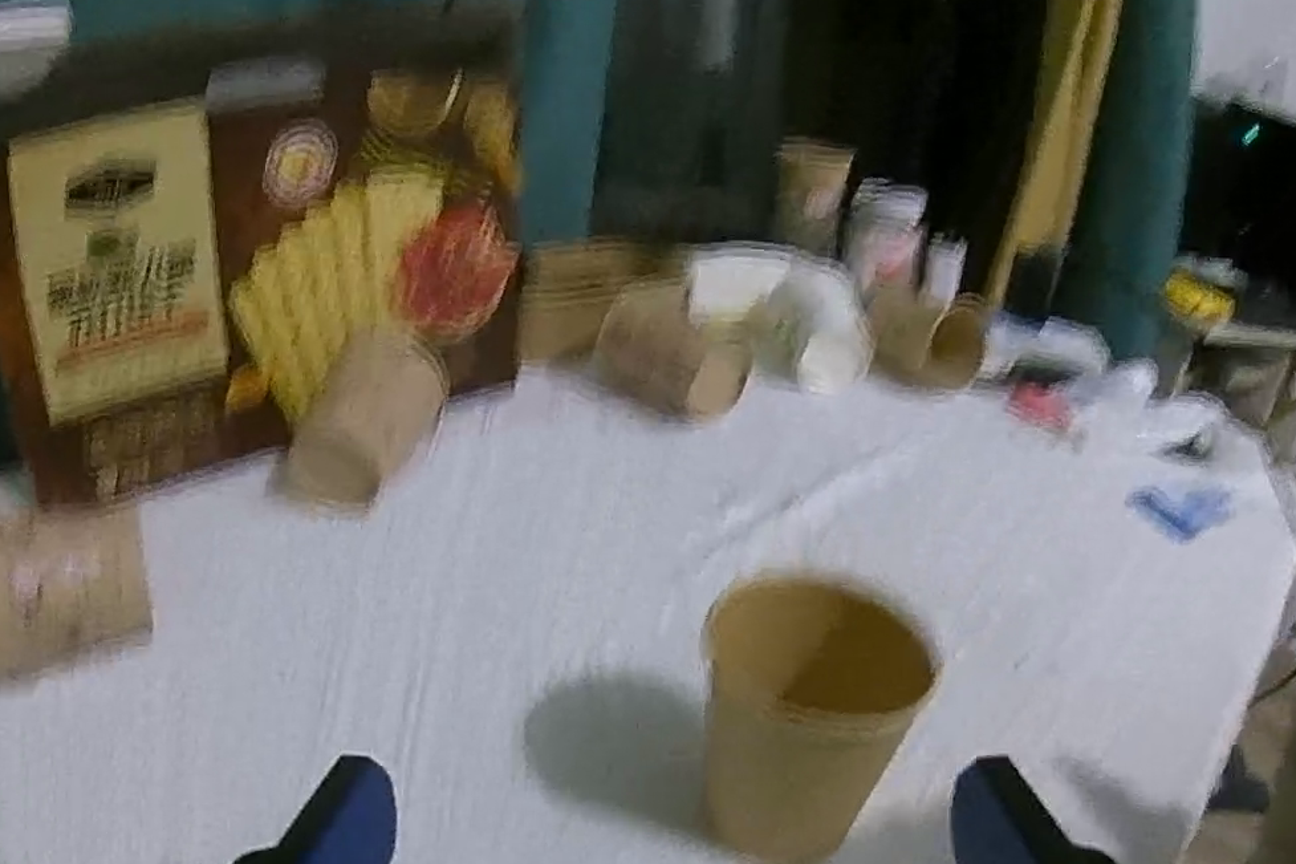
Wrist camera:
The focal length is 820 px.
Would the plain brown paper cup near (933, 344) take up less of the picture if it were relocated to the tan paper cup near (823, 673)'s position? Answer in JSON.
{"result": "no"}

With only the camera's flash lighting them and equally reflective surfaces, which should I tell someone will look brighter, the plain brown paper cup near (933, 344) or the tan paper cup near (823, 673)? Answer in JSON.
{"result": "the tan paper cup"}

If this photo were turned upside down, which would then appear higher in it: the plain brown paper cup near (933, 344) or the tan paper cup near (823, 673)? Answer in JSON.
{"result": "the tan paper cup"}

